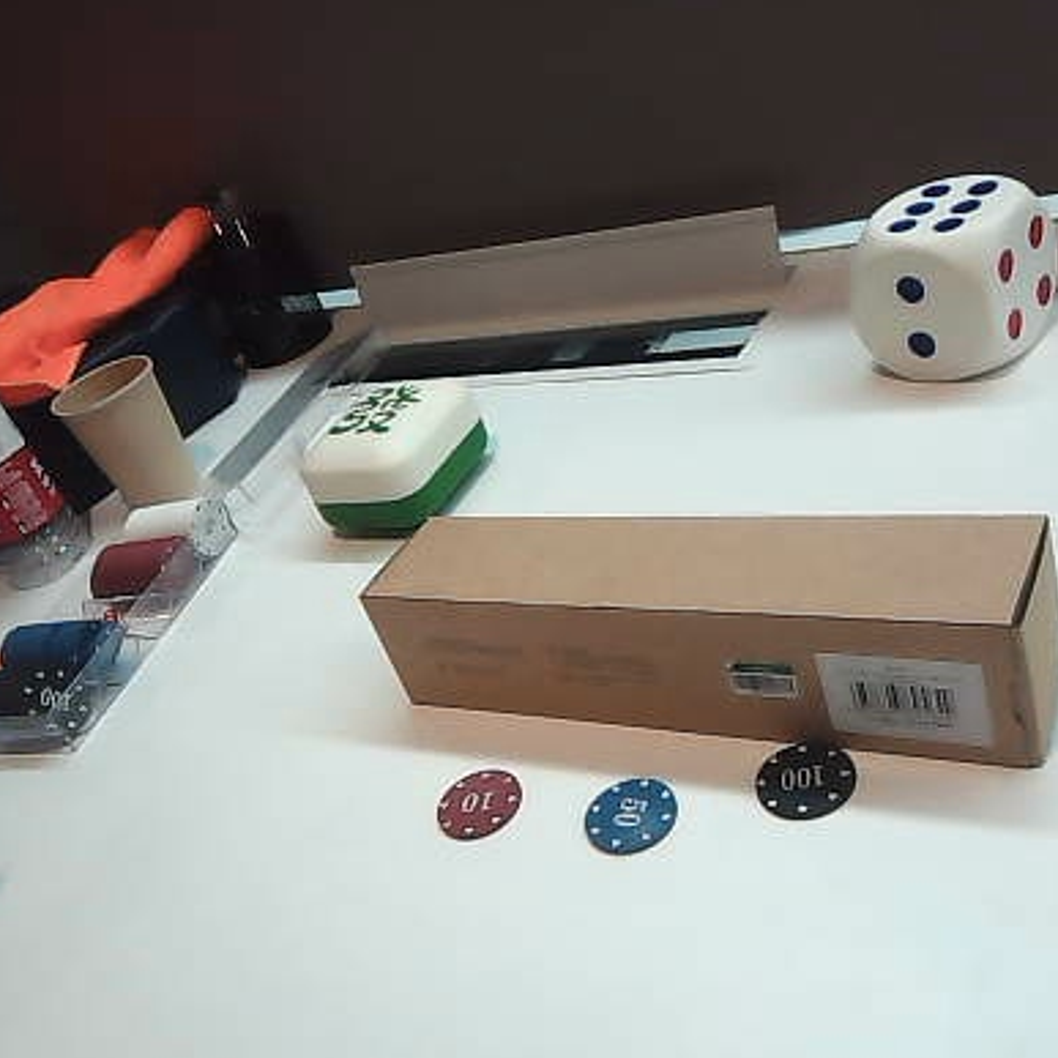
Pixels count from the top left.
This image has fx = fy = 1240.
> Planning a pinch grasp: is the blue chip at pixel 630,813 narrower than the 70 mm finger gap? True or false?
True
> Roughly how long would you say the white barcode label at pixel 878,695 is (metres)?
0.059 m
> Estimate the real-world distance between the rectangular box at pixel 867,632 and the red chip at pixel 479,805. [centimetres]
18.5 cm
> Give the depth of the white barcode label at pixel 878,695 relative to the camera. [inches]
18.2 in
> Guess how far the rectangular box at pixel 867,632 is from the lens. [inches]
17.6 in
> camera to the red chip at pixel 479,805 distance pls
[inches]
21.1 in
